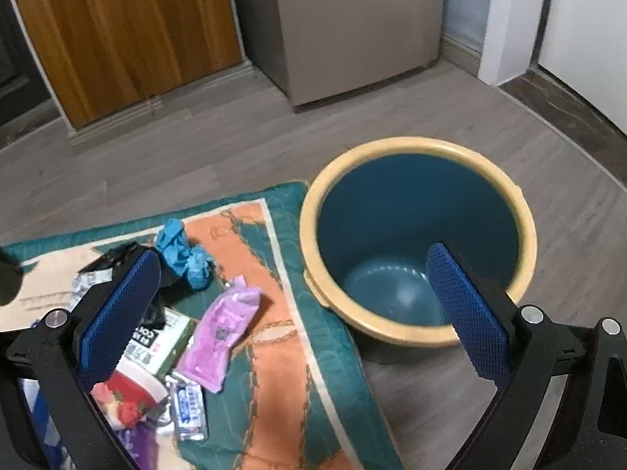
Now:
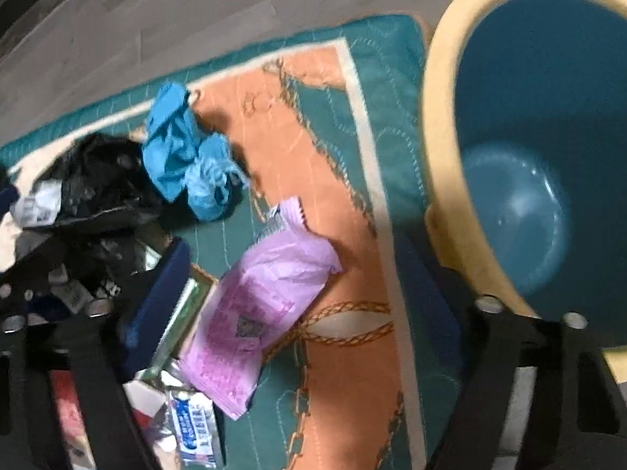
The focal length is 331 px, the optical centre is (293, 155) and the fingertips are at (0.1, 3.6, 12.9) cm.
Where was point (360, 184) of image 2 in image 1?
[273, 267]
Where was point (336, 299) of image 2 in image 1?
[266, 321]
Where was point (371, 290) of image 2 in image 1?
[283, 315]
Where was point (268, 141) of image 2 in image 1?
[226, 250]
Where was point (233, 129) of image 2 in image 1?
[205, 245]
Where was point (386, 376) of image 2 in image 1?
[298, 358]
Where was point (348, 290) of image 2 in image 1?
[271, 316]
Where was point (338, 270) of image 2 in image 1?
[264, 304]
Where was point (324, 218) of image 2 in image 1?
[256, 284]
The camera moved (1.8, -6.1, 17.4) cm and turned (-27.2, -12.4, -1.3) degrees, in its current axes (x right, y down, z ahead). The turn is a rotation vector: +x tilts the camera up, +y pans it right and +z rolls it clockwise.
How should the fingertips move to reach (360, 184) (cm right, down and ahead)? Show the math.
Match in image 1: (273, 267)
Lens distortion: too large to triangulate
Depth by eye ≈ 16.6 cm
Right of the camera = (x - centre x) * depth / focal length = (360 - 293) * 16.6 / 331 = 3.4 cm
Down from the camera = (y - centre y) * depth / focal length = (184 - 155) * 16.6 / 331 = 1.5 cm
Offset = (right, down, depth) - fingertips = (3.4, 1.5, 16.6) - (0.1, 3.6, 12.9) = (3.3, -2.1, 3.7) cm
Is that point where the fingertips would close? no
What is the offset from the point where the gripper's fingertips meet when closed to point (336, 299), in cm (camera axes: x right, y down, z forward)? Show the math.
Match in image 1: (266, 321)
Lens distortion: too large to triangulate
Depth by eye ≈ 15.2 cm
Right of the camera ≈ 2.1 cm
Down from the camera ≈ 7.2 cm
Offset = (right, down, depth) - fingertips = (2.1, 7.2, 15.2) - (0.1, 3.6, 12.9) = (2.0, 3.6, 2.3) cm
Is that point where the fingertips would close? no
